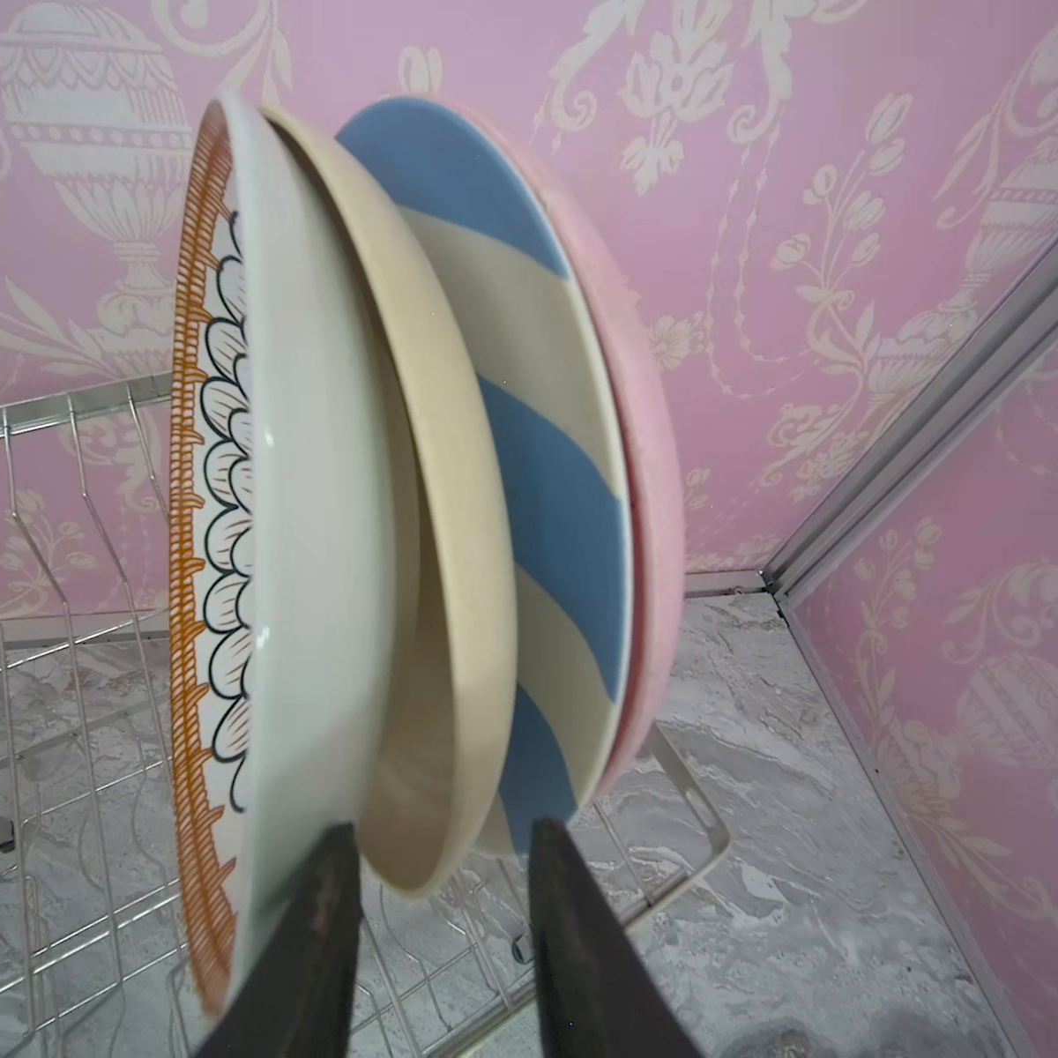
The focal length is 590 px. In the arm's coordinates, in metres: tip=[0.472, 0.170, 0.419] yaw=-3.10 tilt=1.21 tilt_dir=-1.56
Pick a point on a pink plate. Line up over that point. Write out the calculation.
Pink plate: pixel (640, 398)
Where the gripper would land: (427, 880)
Error right in the image ≈ 0.032 m
Error up in the image ≈ 0.057 m
Image right, in the arm's axes = (cos(yaw), sin(yaw)) = (cos(-3.10), sin(-3.10)) = (-0.999, -0.042)
Image up, in the arm's axes = (-sin(yaw), cos(yaw)) = (0.042, -0.999)
Move = error right × image right + error up × image up = 0.032 × (-0.999, -0.042) + 0.057 × (0.042, -0.999) = (-0.030, -0.058) m
Target = tip + move = (0.472, 0.170) + (-0.030, -0.058) = (0.442, 0.112) m
Distance to move = √((-0.030)² + (-0.058)²) = 0.065 m
Lined up before moving (within 0.02 m)? 0.065 ≥ 0.02, so no
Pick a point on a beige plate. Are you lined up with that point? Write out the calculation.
Beige plate: pixel (451, 699)
Where the gripper would land: (427, 880)
Error right in the image ≈ 0.002 m
Error up in the image ≈ 0.019 m
Image right, in the arm's axes = (cos(yaw), sin(yaw)) = (cos(-3.10), sin(-3.10)) = (-0.999, -0.042)
Image up, in the arm's axes = (-sin(yaw), cos(yaw)) = (0.042, -0.999)
Move = error right × image right + error up × image up = 0.002 × (-0.999, -0.042) + 0.019 × (0.042, -0.999) = (-0.001, -0.019) m
Target = tip + move = (0.472, 0.170) + (-0.001, -0.019) = (0.471, 0.151) m
Distance to move = √((-0.001)² + (-0.019)²) = 0.019 m
Lined up (within 0.02 m)? 0.019 < 0.02, so yes
